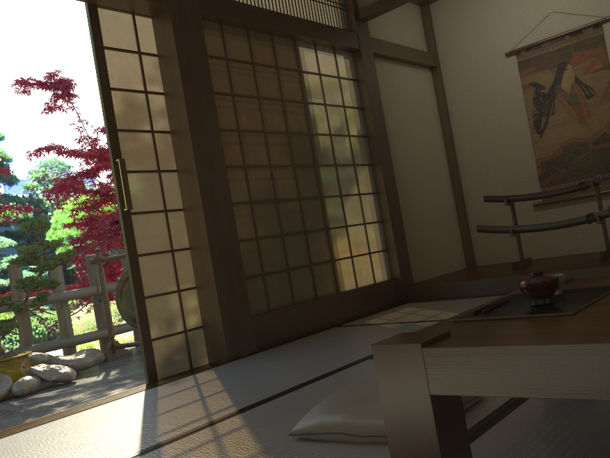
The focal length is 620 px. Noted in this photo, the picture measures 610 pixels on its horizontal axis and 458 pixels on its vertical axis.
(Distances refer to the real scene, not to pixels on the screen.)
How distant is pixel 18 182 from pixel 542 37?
294 inches

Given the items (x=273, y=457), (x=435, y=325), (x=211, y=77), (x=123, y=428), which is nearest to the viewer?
(x=435, y=325)

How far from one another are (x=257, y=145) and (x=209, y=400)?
2104 mm

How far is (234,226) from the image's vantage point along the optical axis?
3.93 meters

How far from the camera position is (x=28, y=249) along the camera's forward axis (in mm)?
4833

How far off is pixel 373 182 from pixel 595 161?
201 cm

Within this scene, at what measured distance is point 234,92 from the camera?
4.25 metres

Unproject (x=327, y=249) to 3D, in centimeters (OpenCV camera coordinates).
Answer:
(18, 16, 475)

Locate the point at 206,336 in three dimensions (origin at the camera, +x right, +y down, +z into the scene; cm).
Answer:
(-62, 67, 384)

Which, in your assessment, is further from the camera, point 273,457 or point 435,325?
point 273,457

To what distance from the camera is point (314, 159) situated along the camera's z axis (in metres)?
4.79

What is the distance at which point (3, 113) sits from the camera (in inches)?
364

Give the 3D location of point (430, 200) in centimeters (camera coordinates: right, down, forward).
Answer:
(121, -28, 601)

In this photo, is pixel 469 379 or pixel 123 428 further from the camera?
pixel 123 428

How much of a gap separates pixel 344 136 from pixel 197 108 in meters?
1.63

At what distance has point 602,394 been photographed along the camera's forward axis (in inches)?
42.4

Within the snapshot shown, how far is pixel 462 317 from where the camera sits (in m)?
1.58

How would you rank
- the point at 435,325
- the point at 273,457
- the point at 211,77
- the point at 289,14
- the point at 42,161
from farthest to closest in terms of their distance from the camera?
the point at 42,161 > the point at 289,14 > the point at 211,77 > the point at 273,457 > the point at 435,325

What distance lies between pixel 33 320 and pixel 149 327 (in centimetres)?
640

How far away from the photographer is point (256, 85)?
14.5ft

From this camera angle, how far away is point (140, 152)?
3.73 meters

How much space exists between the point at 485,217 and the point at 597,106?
144 cm

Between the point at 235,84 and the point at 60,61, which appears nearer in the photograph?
the point at 235,84
